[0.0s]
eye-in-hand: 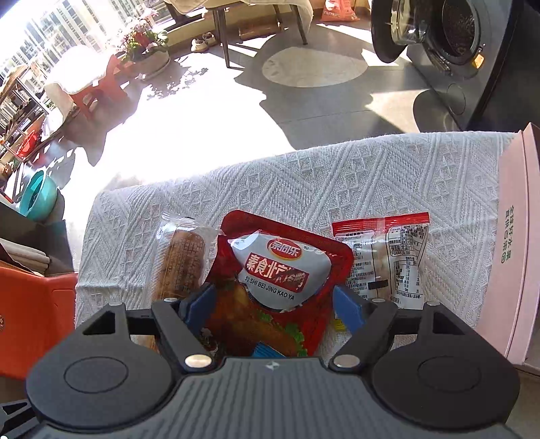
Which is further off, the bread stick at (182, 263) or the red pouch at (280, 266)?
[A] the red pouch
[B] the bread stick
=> B
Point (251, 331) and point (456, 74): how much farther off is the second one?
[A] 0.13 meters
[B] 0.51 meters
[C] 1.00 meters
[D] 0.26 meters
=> B
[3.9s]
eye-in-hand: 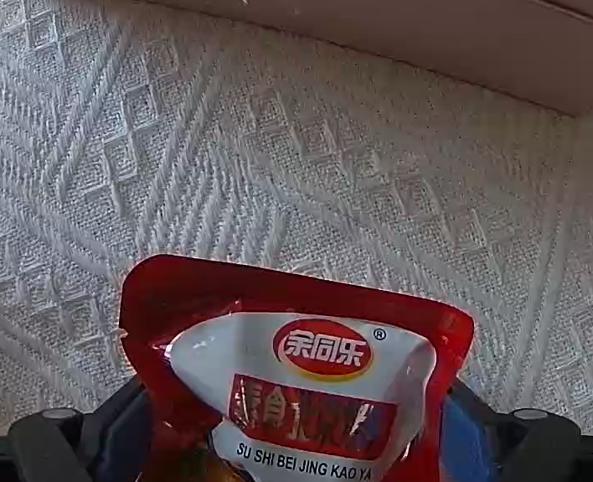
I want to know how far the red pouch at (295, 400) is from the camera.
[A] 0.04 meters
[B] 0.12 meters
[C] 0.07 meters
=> B
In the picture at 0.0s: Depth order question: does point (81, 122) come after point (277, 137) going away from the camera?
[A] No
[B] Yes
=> B
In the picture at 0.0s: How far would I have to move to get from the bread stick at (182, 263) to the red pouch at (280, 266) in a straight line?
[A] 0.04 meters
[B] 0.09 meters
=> B
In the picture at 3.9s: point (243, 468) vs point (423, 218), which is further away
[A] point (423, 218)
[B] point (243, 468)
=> A
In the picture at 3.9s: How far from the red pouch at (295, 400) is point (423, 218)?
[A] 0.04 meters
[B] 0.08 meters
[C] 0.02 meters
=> B
